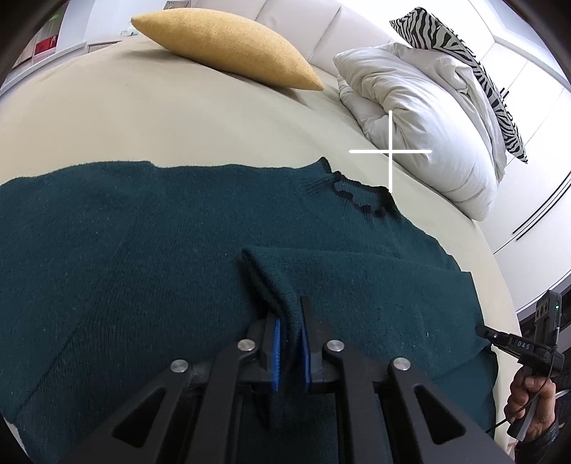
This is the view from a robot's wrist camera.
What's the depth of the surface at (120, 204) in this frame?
8.8 cm
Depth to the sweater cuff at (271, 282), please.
10.2 cm
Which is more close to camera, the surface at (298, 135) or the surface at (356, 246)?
the surface at (356, 246)
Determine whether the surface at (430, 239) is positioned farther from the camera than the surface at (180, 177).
yes
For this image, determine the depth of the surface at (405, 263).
17.8 cm
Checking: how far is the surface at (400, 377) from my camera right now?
5.7 cm
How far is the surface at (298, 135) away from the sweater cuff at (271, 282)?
20.4 cm
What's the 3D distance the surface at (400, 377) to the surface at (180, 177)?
14.4 cm
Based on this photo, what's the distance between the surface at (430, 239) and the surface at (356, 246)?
14.5 cm
